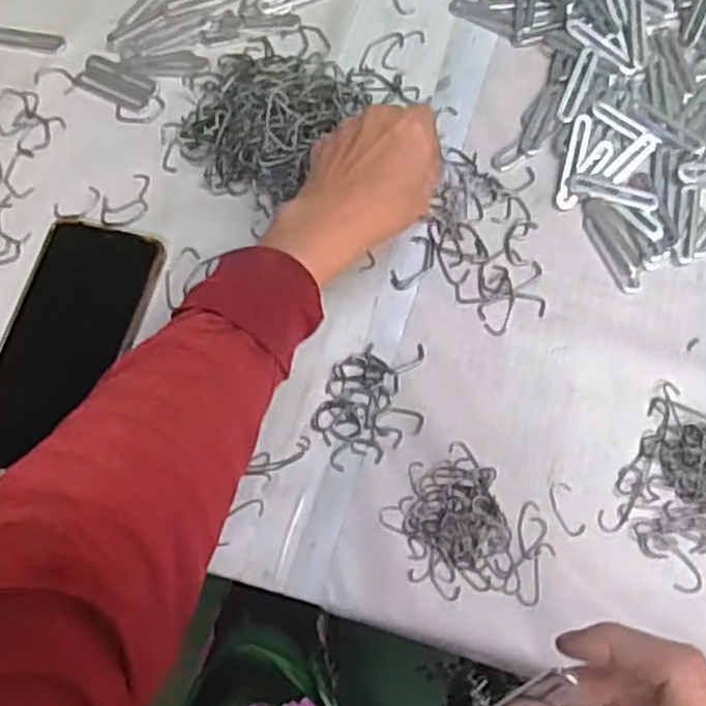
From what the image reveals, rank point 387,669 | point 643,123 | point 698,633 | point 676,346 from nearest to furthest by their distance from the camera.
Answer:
point 698,633, point 676,346, point 643,123, point 387,669

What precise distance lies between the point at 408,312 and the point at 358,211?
104 mm

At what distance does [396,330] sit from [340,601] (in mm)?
168

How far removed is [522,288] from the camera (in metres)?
0.489

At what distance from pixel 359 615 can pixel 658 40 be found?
0.443 meters

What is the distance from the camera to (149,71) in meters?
0.562

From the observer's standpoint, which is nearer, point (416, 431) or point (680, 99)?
point (416, 431)

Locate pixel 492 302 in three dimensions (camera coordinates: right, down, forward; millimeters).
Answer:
(89, -32, 488)

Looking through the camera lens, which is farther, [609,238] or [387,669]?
[387,669]

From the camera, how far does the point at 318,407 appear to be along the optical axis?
0.471m

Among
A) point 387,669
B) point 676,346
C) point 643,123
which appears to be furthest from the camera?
point 387,669

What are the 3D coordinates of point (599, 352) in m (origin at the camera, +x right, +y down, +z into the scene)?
(0.155, 0.000, 0.476)

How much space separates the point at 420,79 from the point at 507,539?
32.5cm

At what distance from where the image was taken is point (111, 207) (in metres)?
0.529

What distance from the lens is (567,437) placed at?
1.512 feet

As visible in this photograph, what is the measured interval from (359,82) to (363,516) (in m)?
0.304

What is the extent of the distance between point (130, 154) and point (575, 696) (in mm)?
443

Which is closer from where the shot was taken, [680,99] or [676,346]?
[676,346]

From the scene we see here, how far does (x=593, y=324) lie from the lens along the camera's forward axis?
481 millimetres

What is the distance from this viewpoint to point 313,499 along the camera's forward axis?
45.4cm

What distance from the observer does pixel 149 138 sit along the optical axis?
54.3 cm

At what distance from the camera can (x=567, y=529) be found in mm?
441

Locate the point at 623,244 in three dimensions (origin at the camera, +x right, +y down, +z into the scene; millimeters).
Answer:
(177, -70, 497)
